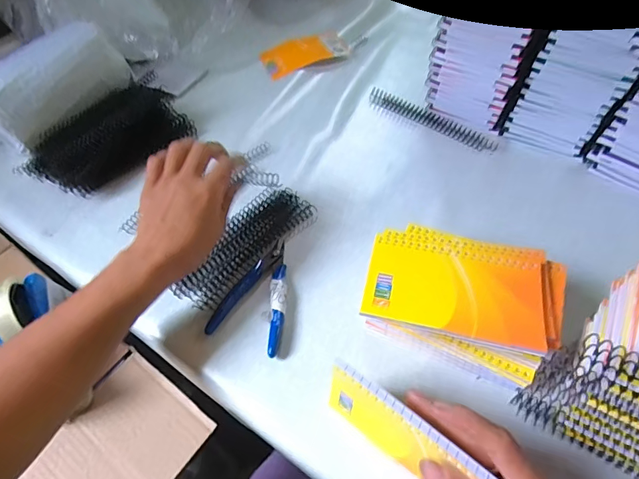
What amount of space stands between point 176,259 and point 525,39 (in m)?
0.401

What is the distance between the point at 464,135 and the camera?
1.780ft

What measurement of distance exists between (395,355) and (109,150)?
39.9 cm

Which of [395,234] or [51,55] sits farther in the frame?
[51,55]

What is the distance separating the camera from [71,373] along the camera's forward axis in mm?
294

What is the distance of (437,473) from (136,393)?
0.365 metres

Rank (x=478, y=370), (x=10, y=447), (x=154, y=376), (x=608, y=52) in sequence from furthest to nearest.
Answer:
(x=154, y=376) → (x=608, y=52) → (x=478, y=370) → (x=10, y=447)

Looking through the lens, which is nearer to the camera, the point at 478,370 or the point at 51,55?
the point at 478,370

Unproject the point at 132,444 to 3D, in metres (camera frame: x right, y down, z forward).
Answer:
(-0.207, 0.226, 0.454)

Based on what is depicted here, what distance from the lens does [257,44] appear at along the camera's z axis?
2.285ft

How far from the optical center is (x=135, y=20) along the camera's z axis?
61.0cm

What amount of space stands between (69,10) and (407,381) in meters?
0.653

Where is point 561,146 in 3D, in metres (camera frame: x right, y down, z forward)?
(0.283, -0.108, 0.506)

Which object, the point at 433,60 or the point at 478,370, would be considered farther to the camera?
the point at 433,60

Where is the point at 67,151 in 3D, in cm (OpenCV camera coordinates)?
(-30.2, -10.5, 48.9)

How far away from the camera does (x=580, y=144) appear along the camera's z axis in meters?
0.491

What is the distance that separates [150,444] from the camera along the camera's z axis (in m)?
0.454

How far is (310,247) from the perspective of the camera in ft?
1.450

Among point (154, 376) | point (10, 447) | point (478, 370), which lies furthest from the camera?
point (154, 376)

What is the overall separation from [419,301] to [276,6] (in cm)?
65.3

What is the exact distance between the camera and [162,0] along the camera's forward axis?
2.054 feet

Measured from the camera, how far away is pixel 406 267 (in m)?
0.345

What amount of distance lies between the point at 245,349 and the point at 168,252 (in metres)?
0.112
